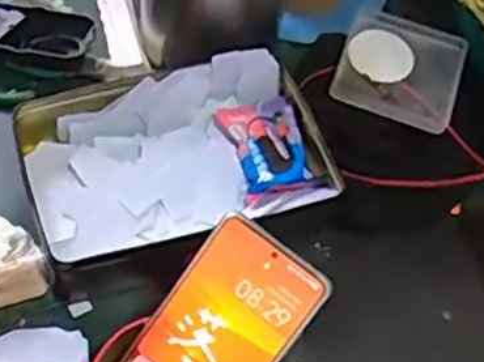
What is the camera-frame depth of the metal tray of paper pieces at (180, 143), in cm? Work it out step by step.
Edge pixels: (30, 197), (311, 116)
Real size parallel to the image plane ≈ 22.1 cm
Size in pixels = √((311 - 30)² + (197 - 116)²) = 292 px
Focal length ≈ 760 px
Distance from the camera = focal length × real size / size in pixels = 760 × 22.1 / 292 = 57.5 cm
